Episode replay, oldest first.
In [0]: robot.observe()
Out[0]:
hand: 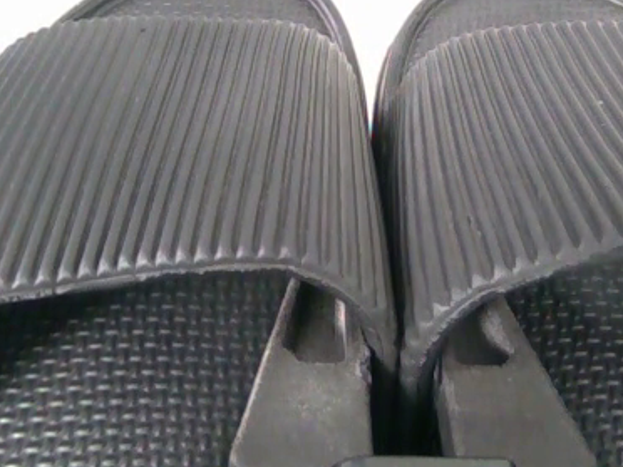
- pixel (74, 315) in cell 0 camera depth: 101 millimetres
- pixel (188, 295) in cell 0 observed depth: 100 millimetres
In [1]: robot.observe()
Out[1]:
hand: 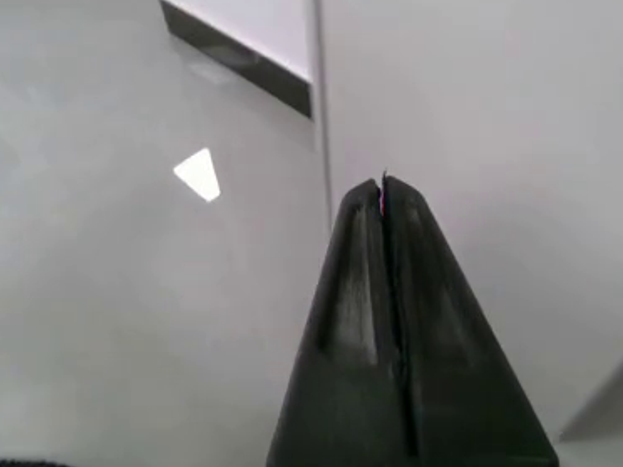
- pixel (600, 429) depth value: 378 millimetres
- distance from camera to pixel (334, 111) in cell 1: 333 millimetres
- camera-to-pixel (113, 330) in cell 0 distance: 100 millimetres
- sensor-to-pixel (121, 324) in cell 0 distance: 100 millimetres
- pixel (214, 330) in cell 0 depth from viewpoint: 99 millimetres
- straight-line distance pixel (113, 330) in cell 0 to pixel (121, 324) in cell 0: 2 millimetres
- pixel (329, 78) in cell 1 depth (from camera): 314 millimetres
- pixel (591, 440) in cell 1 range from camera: 373 millimetres
